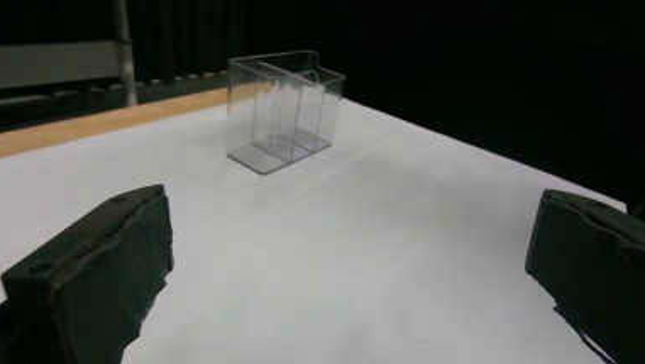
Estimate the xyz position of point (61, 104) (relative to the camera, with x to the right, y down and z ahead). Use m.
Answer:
(-1.329, -0.397, 1.839)

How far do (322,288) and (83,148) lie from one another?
11.22 inches

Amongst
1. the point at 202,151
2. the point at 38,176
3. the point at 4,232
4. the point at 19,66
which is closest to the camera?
the point at 4,232

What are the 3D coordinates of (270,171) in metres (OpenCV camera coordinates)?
(-0.055, -0.010, 0.383)

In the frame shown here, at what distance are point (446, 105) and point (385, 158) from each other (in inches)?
25.76

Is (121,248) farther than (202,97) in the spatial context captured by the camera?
No

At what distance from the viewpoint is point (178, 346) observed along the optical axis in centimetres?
20.2

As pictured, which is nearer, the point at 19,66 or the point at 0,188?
the point at 0,188

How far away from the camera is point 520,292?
29.1 centimetres

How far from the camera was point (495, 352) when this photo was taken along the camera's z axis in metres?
0.24

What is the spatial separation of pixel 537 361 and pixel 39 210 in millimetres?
371

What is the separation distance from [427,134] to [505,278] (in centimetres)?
29.2

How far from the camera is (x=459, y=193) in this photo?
0.41 metres

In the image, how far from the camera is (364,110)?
601 mm

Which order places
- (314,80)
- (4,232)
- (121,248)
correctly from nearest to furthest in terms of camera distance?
(121,248) → (4,232) → (314,80)

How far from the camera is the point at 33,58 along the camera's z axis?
136.6 centimetres

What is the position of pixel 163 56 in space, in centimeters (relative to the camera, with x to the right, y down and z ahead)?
(-99.6, -78.3, 228.1)

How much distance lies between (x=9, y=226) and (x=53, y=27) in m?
1.82

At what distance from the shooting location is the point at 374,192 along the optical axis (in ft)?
1.26

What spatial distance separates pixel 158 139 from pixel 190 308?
0.24m

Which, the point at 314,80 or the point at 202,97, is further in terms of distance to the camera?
the point at 202,97

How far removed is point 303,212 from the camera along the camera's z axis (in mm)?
333

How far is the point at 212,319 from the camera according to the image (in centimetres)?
22.2
